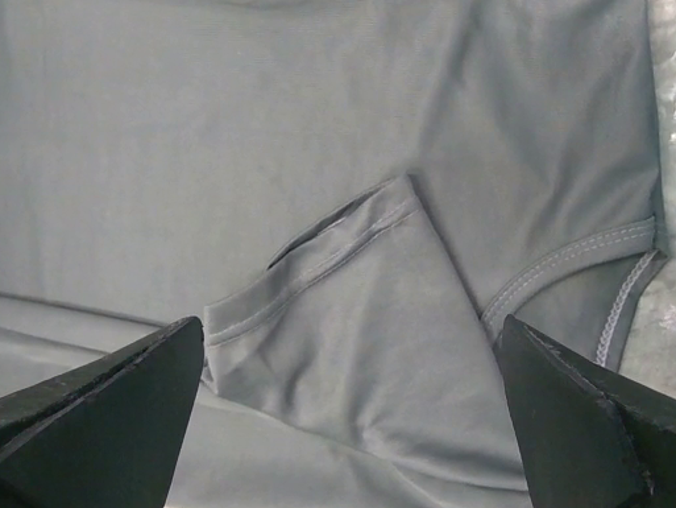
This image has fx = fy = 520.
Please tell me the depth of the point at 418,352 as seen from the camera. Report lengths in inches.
10.3 in or so.

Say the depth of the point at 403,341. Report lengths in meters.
Estimated at 0.262 m.

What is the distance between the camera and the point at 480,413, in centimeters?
25.6 cm or so.

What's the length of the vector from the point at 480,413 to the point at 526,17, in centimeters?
Approximately 18.8 cm.

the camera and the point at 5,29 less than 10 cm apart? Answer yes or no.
No

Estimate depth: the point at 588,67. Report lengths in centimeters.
The depth is 22.2 cm.

